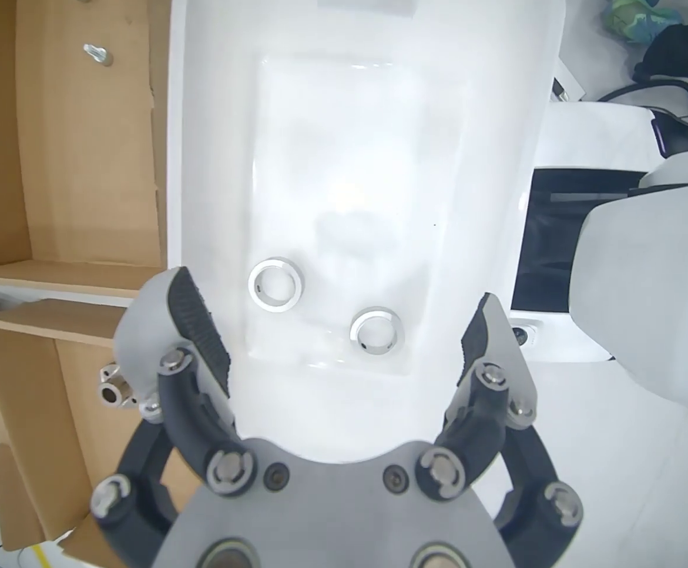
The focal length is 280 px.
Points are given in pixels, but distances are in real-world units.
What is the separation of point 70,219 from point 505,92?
0.416 m

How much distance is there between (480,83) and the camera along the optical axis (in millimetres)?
216

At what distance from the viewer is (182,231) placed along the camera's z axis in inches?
6.44

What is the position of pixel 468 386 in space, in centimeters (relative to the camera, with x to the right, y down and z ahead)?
(3.7, 3.0, 8.4)

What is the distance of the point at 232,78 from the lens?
22.8cm

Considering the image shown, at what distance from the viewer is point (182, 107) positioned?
5.78 inches

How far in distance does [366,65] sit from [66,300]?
1.241ft

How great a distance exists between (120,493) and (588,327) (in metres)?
0.405

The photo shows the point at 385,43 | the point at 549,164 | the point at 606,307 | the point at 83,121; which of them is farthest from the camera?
the point at 549,164

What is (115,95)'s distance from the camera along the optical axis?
22.8cm

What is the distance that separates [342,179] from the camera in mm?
240

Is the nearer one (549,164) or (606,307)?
(606,307)

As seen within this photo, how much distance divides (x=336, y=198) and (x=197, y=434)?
0.213m

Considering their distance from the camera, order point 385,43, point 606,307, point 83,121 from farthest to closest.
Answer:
point 606,307 > point 83,121 > point 385,43

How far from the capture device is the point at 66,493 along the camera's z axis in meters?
0.319

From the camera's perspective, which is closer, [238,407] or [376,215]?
[376,215]

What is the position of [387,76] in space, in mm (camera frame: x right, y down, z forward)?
(35, -166, 219)

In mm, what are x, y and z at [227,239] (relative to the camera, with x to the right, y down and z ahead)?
(-110, -42, 260)

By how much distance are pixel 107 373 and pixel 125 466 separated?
1.013 ft

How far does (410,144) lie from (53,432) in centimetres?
50.6

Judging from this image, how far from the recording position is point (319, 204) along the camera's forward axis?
24.5 cm

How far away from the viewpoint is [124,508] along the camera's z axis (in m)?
0.057
